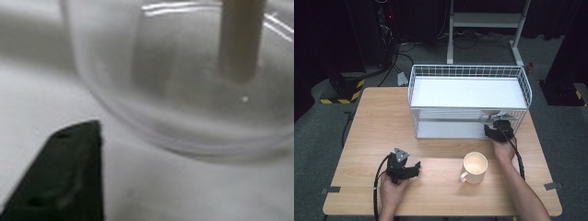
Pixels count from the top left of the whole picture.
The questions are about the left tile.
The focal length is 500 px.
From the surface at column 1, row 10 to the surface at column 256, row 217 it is 9.8cm.
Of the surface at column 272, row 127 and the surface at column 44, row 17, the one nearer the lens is the surface at column 272, row 127.
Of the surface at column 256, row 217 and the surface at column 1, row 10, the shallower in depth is the surface at column 256, row 217.
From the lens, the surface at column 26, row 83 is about 13.8cm away.
